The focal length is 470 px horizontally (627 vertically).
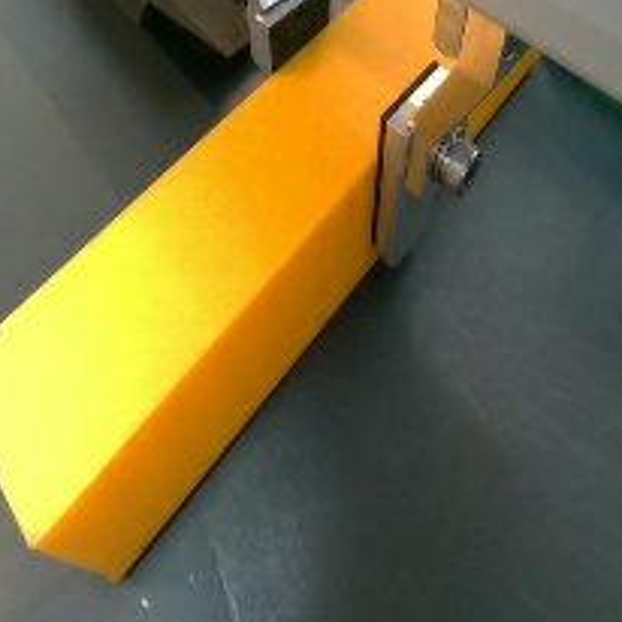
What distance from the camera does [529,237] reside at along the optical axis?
156 mm

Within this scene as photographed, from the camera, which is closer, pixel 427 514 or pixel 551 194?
pixel 427 514

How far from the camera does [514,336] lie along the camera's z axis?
0.469ft

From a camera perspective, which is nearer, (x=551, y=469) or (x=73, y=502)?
(x=73, y=502)

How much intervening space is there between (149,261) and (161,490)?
0.040 m

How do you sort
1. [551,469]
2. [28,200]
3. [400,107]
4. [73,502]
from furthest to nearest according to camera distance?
[28,200]
[551,469]
[400,107]
[73,502]

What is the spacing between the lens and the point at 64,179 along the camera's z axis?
16.5cm

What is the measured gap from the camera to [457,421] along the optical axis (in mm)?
134

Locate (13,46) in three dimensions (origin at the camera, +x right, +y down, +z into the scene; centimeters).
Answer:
(-12.1, -8.1, 18.9)

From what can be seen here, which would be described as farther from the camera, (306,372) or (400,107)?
(306,372)

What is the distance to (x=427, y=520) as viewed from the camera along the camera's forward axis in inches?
4.89

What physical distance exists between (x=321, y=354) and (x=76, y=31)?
148 millimetres

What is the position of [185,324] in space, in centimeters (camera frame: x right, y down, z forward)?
(-2.6, 0.2, 9.9)

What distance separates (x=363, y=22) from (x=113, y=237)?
0.084 metres

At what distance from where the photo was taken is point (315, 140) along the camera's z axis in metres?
0.118

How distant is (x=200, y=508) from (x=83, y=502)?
41 millimetres

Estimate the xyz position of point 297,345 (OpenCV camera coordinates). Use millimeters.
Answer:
(-4, 7, 132)

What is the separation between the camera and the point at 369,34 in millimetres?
134

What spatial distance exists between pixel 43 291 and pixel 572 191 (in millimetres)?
165

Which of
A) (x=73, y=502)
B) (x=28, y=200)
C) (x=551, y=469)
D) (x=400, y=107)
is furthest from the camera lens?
(x=28, y=200)

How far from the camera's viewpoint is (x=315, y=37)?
0.437ft

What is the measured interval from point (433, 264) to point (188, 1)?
12.8 centimetres

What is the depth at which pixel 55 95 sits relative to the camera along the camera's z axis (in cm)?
17.9
